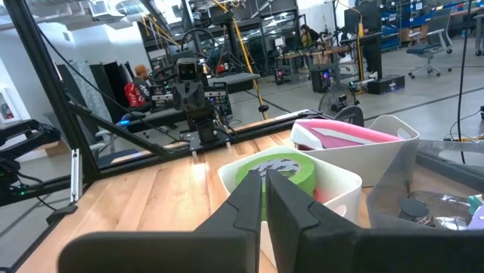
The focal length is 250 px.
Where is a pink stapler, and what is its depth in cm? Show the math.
Position in the image: (316, 133)
Opposite edges: (291, 134), (389, 134)
Size in the image = 389 - 291 = 98 px
Real size: about 16.0 cm
Distance = focal length * real size / size in the image = 250 * 16.0 / 98 = 40.8 cm
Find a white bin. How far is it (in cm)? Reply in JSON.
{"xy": [338, 182], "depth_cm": 33.2}
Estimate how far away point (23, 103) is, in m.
4.037
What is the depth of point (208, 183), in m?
0.558
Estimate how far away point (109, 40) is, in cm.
405.1
